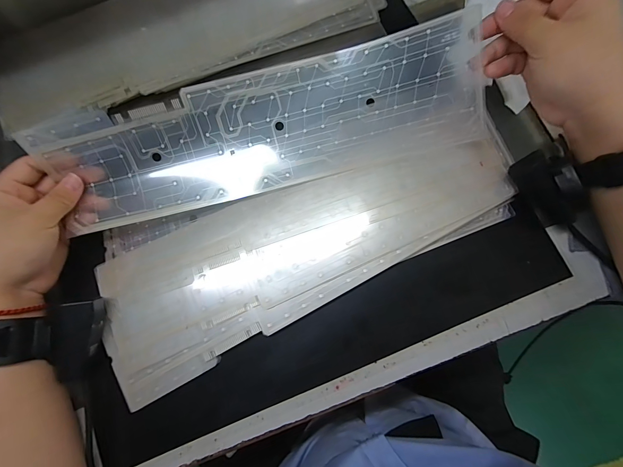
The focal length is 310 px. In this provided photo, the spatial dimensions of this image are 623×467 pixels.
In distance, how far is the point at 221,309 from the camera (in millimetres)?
295

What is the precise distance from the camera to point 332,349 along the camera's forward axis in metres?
0.29

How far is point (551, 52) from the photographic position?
23.2cm

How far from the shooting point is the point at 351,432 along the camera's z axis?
16.09 inches

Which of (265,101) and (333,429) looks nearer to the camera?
(265,101)

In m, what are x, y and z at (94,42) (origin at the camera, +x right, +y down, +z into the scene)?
(-0.250, -0.219, 0.352)

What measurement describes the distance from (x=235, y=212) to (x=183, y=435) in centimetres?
21.4

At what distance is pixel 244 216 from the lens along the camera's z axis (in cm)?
31.2

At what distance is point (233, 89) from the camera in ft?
0.95

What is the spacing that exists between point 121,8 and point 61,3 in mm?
63

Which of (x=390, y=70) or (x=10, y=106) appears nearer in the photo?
(x=390, y=70)

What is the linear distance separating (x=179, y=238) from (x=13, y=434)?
193mm

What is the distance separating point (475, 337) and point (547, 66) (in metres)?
0.24

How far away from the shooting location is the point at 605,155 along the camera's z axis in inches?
9.70

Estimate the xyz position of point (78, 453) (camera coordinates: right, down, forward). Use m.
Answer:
(-0.206, 0.194, 0.271)

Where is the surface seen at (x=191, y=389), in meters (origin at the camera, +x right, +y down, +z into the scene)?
(-0.113, 0.147, 0.288)

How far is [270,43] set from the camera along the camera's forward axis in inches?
13.50

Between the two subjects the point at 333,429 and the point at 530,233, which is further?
the point at 333,429

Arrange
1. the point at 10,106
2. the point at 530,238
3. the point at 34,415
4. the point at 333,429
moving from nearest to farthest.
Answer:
the point at 34,415
the point at 530,238
the point at 10,106
the point at 333,429

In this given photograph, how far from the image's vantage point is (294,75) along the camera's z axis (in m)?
0.29

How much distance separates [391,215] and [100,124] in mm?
281

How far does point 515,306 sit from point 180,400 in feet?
1.09

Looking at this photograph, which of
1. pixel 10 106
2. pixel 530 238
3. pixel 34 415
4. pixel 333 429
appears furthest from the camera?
pixel 333 429
